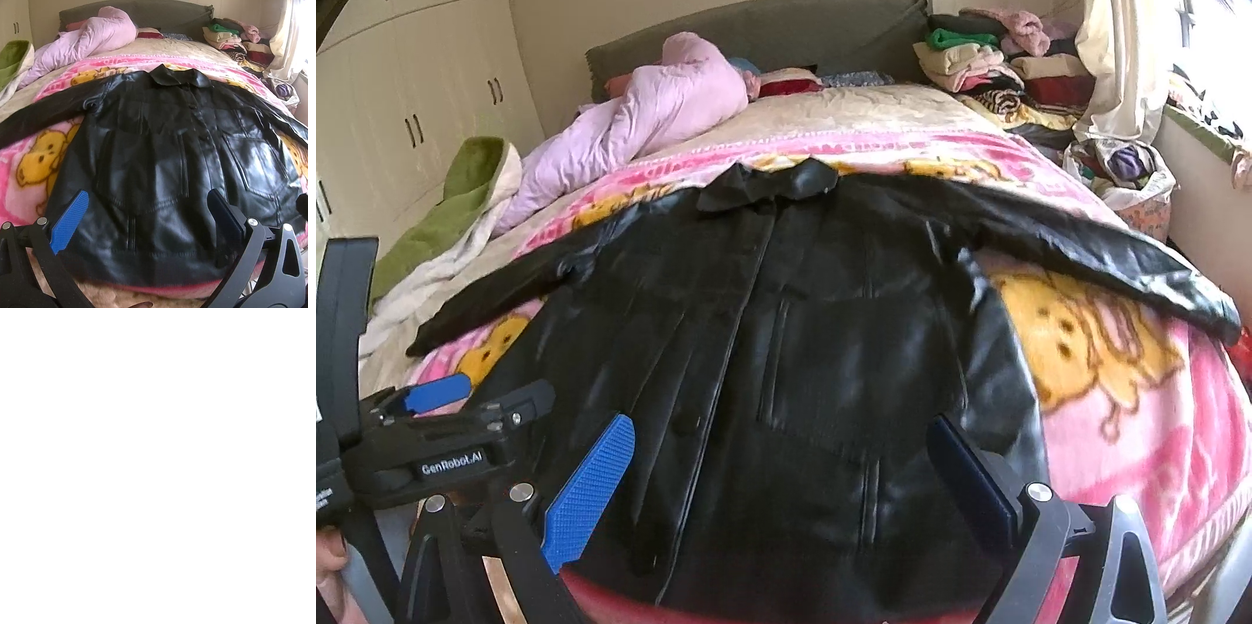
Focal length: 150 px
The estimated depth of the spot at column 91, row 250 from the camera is 12.6 centimetres.
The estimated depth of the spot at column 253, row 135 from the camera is 28.4 centimetres.
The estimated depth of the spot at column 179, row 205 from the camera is 17.7 centimetres.
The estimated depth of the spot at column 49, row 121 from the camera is 25.8 centimetres.
